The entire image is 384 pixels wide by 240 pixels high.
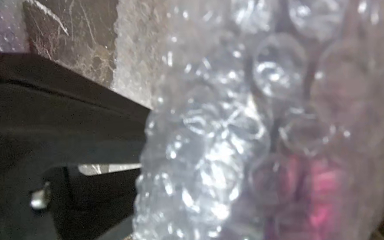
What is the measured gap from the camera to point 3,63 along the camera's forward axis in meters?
0.102

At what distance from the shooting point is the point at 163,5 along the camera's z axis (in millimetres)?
158

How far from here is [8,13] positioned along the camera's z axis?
324 millimetres

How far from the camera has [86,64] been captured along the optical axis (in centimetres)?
25.1

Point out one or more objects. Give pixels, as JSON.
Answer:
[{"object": "wrapped bottle", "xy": [301, 181]}]

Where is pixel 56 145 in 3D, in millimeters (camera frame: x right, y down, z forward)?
(-34, 6, 86)

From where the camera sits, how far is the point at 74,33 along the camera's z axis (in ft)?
0.839

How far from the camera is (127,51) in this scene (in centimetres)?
19.7

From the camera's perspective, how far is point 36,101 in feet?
0.306

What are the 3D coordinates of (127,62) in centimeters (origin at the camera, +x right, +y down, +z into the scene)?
(-3.8, -3.5, 19.8)

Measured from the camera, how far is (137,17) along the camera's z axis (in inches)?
7.10
